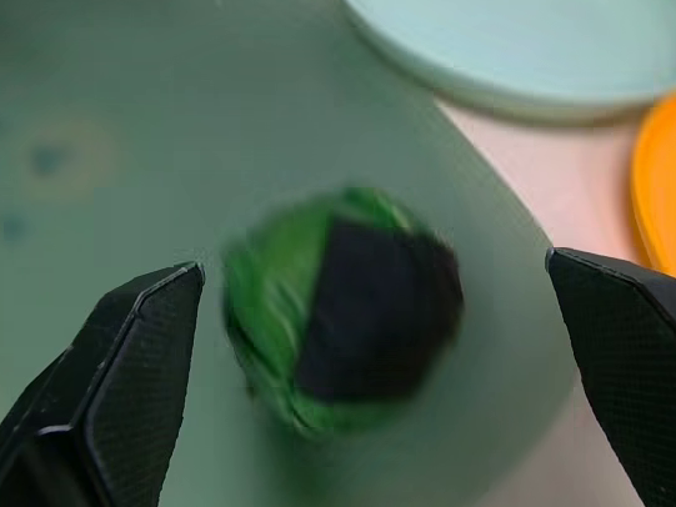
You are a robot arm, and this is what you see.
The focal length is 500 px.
Compared with the surface at (542,458), is the surface at (396,295) closer to the camera? Answer: yes
Camera distance of the surface at (16,227)? Answer in mm. Answer: 160mm
Measure how far the surface at (16,227) and the surface at (396,295) are from each other. Answer in mm. Answer: 133mm
Camera distance of the surface at (440,254)? Answer in mm. Answer: 109mm
What's the depth to the surface at (529,211)? Answer in mm. Answer: 190mm
What's the camera depth reading for the surface at (575,349)? Answer in mm. Answer: 93mm
Distance of the surface at (244,301) from the lens? Answer in mm. Answer: 105mm
what is distance between the surface at (575,349) and the surface at (440,254)
Answer in mm. Answer: 32mm
